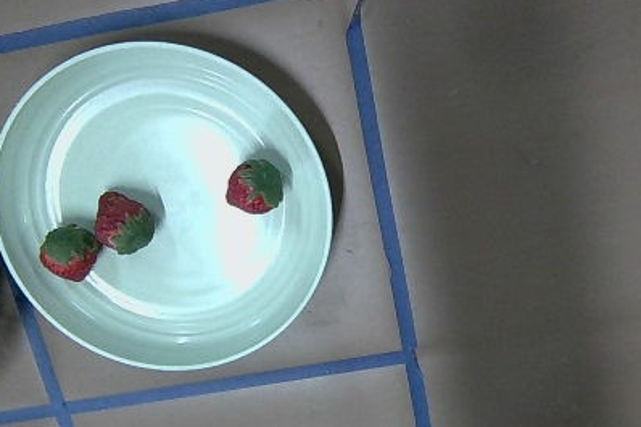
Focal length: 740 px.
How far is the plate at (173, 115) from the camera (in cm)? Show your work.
Real size ≈ 19.7 cm
Opposite edges: (161, 42), (161, 369)
Size in the image = 369 - 42 = 327 px
Depth = focal length × real size / size in the image = 740 × 19.7 / 327 = 44.6 cm
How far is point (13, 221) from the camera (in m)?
0.438
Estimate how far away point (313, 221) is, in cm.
44.1
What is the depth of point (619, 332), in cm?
47.2
